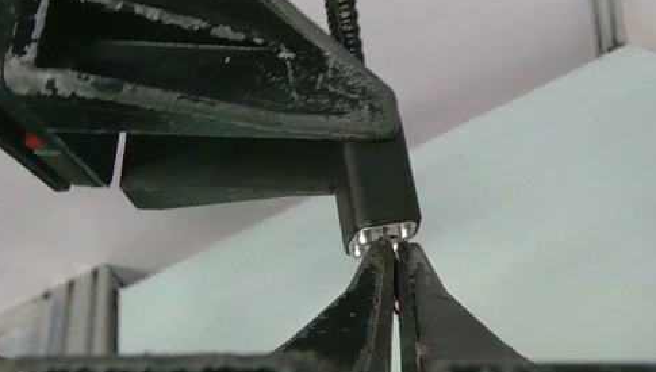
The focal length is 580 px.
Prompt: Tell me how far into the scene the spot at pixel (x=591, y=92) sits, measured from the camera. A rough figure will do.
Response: 67 centimetres

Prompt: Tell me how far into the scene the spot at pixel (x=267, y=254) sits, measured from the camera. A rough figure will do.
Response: 63 centimetres

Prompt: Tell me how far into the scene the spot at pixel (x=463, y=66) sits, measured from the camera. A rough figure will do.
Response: 76 centimetres

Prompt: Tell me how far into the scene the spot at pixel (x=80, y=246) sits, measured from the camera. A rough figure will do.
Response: 72 centimetres

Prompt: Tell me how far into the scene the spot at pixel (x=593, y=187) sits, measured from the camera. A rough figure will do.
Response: 53 centimetres

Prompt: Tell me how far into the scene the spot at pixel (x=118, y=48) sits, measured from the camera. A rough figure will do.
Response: 14 centimetres

